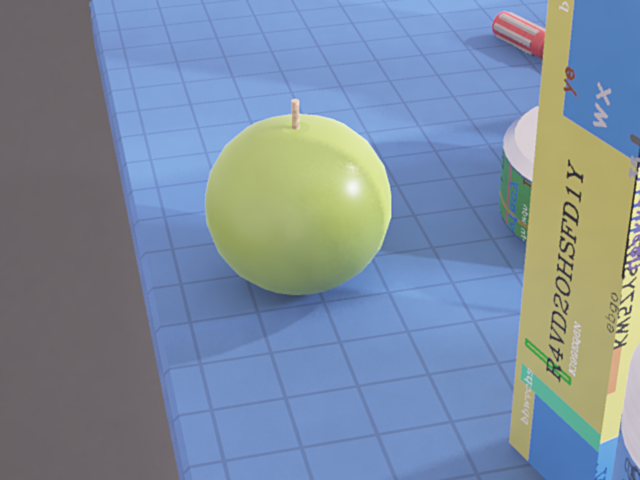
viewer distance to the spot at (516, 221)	46.0 cm
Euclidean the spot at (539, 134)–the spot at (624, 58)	4.2 cm
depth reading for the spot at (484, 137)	53.7 cm
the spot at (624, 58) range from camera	27.6 cm
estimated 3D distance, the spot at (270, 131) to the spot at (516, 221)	10.3 cm
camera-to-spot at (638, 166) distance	28.2 cm
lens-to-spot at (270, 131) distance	41.9 cm
